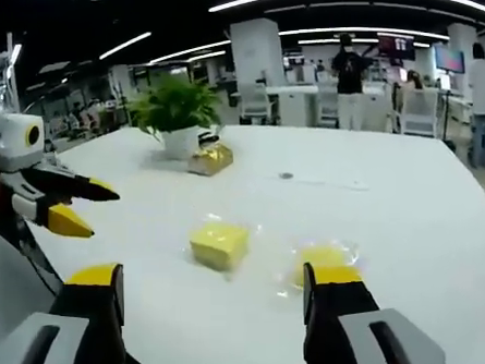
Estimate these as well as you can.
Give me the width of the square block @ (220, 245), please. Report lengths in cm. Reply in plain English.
The true width of the square block @ (220, 245) is 10.4 cm.

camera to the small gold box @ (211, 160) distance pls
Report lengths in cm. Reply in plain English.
In this image, the depth of the small gold box @ (211, 160) is roughly 74.6 cm.

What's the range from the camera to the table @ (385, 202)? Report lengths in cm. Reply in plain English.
The distance between the lens and the table @ (385, 202) is 44.2 cm.

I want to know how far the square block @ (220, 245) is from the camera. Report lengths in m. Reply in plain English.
The square block @ (220, 245) lies at roughly 0.375 m from the camera.

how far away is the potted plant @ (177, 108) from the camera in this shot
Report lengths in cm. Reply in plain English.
The potted plant @ (177, 108) sits 82.9 cm from the camera.

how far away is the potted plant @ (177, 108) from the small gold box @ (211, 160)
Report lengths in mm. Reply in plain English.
The estimated distance from the potted plant @ (177, 108) to the small gold box @ (211, 160) is 249 mm.

